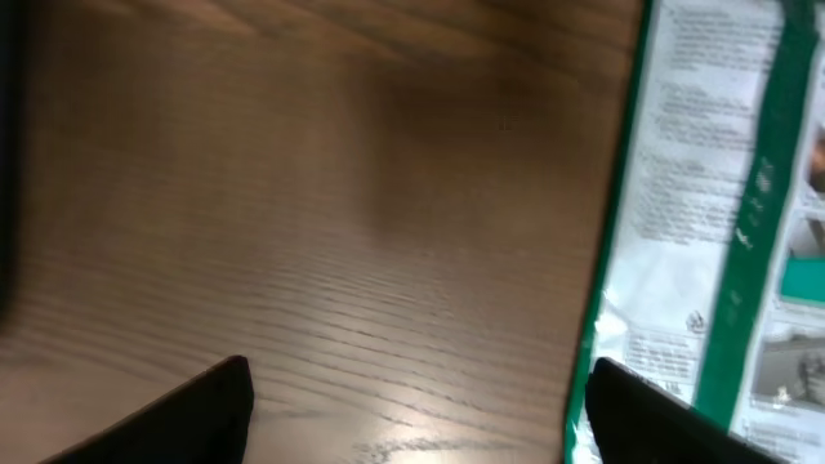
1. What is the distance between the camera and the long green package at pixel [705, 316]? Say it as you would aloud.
Nineteen centimetres.
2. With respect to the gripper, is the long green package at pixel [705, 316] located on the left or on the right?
Right.
